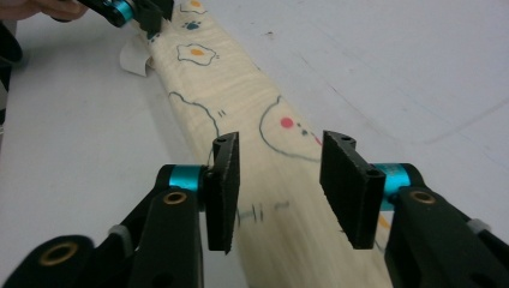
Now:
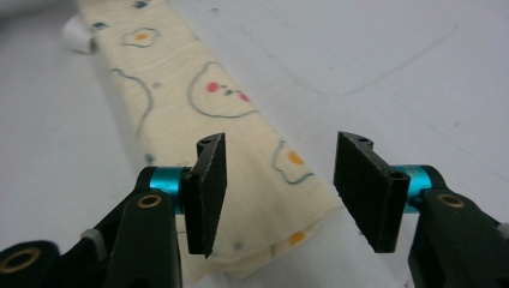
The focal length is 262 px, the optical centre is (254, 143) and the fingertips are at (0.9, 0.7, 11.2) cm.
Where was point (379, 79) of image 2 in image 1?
[463, 127]
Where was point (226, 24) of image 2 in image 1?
[283, 51]
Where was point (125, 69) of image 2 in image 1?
[186, 92]
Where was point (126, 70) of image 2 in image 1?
[187, 94]
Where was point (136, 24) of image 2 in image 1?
[190, 41]
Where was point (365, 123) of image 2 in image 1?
[449, 178]
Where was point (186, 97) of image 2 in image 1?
[258, 131]
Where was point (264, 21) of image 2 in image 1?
[325, 48]
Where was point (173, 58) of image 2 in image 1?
[237, 84]
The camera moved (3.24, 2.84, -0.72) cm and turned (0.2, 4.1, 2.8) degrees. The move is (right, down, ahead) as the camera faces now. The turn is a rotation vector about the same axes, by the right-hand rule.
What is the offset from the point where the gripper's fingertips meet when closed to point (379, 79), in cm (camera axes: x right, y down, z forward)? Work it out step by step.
Same point in image 1: (463, 127)
Lens distortion: small
Without the rotation = (463, 127) rotated by (-0.2, -4.1, -2.8) degrees = (433, 119)
Shift in x = 433 − 379 = 54 px
Pixels from centre = 433 − 254 = 179 px
Depth = (focal length × move right − pixels from centre × move ahead) ÷ shift = (262 × 3.24 − 179 × (-0.72)) ÷ 54 = (848.88 − (-128.88)) ÷ 54 = 977.76 ÷ 54 = 18.1 cm
Right of the camera ≈ 8.8 cm
Down from the camera ≈ -4.5 cm
Offset = (right, down, depth) − fingertips = (8.8, -4.5, 18.1) − (0.9, 0.7, 11.2) = (7.9, -5.2, 6.9) cm
Between the fingers? no
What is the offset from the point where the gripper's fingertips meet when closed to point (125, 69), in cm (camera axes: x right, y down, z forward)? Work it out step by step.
Same point in image 1: (186, 92)
Lens distortion: small
Without the rotation = (186, 92) rotated by (-0.2, -4.1, -2.8) degrees = (163, 96)
Shift in x = 163 − 125 = 38 px
Pixels from centre = 163 − 254 = -91 px
Depth = (focal length × move right − pixels from centre × move ahead) ÷ shift = (262 × 3.24 − (-91) × (-0.72)) ÷ 38 = (848.88 − 65.52) ÷ 38 = 783.36 ÷ 38 = 20.6 cm
Right of the camera = (x − centre x) × depth ÷ focal length = (125 − 254) × 20.6 ÷ 262 = -10.1 cm
Down from the camera = (y − centre y) × depth ÷ focal length = (69 − 143) × 20.6 ÷ 262 = -5.8 cm
Offset = (right, down, depth) − fingertips = (-10.1, -5.8, 20.6) − (0.9, 0.7, 11.2) = (-11.0, -6.5, 9.4) cm
Between the fingers? no
